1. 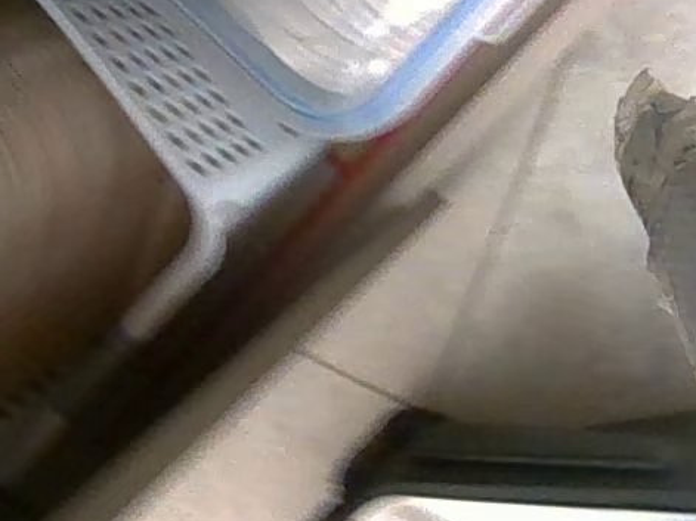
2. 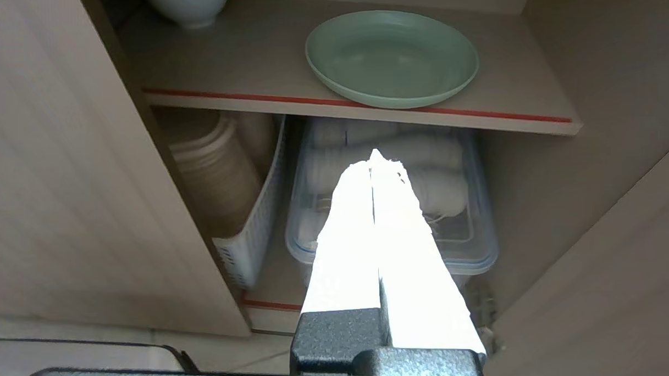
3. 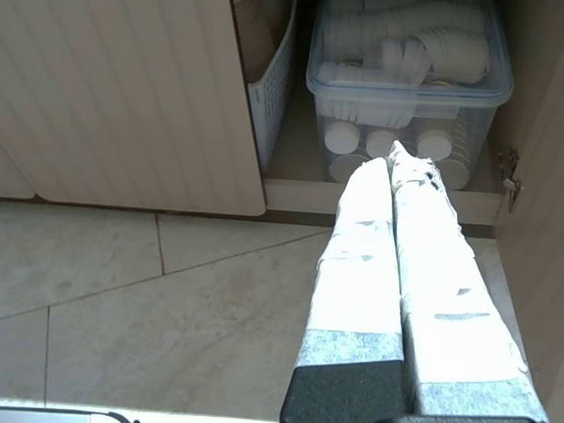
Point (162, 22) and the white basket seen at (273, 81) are 9.6 inches apart.
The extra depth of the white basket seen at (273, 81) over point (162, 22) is 8.2 inches.
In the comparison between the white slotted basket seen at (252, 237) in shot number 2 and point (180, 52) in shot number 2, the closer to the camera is point (180, 52) in shot number 2.
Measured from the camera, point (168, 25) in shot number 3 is 23.7 inches away.
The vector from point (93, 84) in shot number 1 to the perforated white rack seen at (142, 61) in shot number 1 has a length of 1.2 inches.
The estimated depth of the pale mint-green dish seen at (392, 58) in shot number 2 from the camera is 17.3 inches.
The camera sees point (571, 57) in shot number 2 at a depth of 15.4 inches.
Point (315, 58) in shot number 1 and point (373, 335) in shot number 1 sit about 16.2 inches from each other.
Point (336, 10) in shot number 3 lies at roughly 32.6 inches from the camera.
